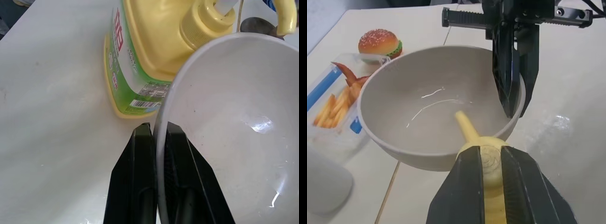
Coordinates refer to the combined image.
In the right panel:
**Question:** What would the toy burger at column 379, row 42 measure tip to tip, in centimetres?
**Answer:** 8.2 cm

